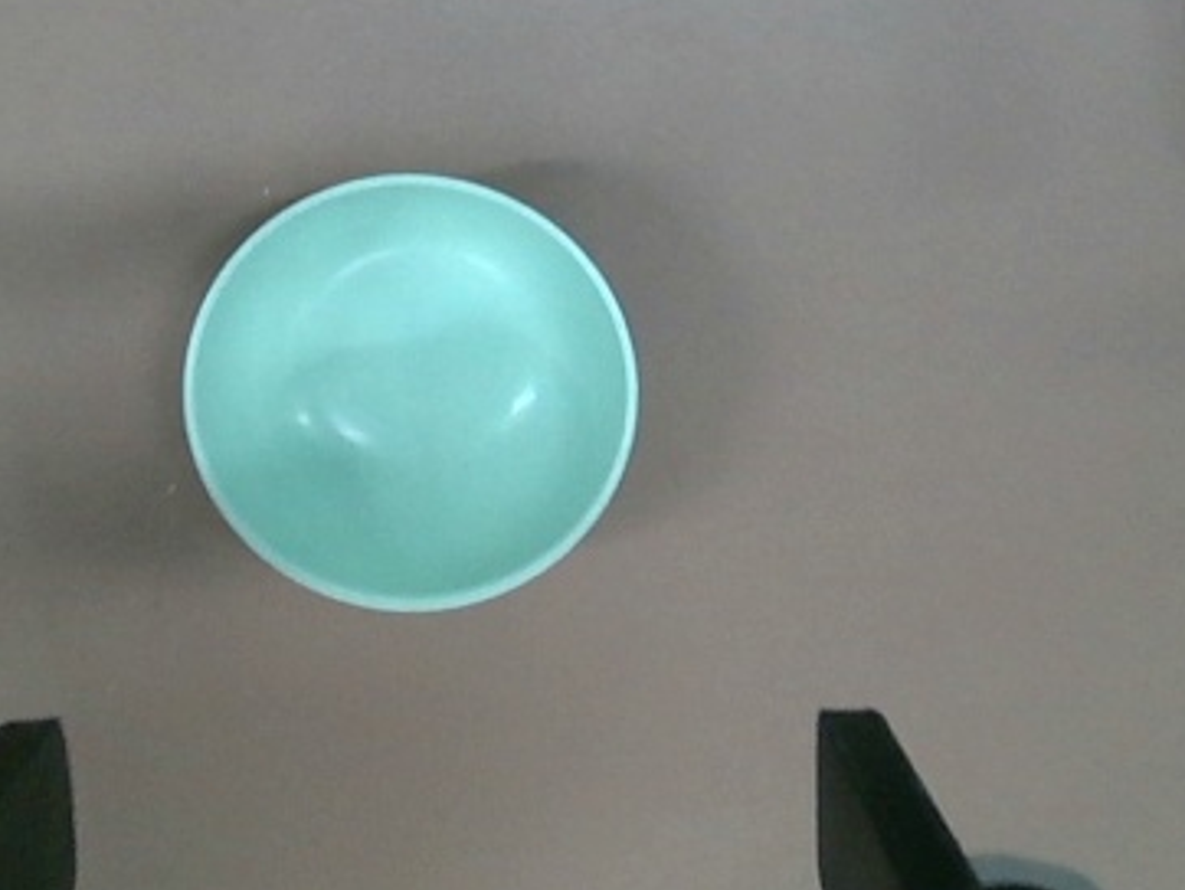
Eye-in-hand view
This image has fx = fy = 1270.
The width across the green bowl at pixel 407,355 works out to 0.139 m.
